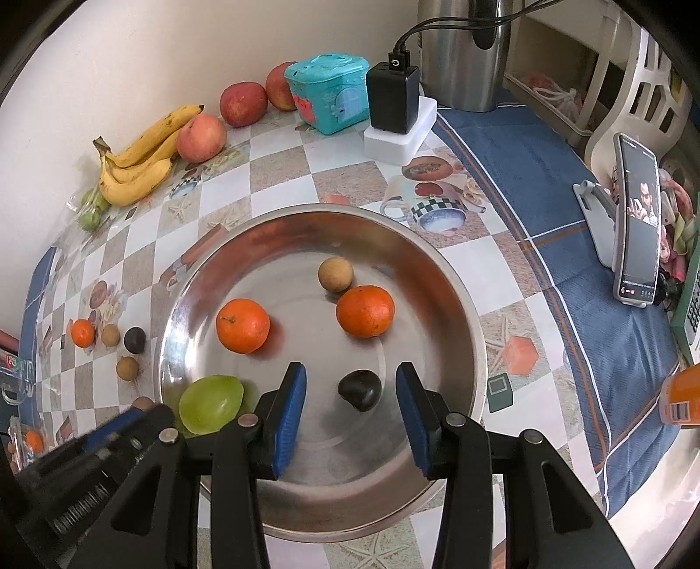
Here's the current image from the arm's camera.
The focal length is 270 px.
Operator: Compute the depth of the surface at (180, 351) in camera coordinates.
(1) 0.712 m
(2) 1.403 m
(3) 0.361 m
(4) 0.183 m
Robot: 4
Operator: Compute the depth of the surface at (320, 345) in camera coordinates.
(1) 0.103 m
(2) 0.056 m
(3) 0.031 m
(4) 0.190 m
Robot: 4
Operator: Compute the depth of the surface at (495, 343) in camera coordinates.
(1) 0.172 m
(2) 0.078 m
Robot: 1
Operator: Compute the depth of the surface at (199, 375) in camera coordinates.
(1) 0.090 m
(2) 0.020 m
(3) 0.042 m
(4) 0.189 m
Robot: 4
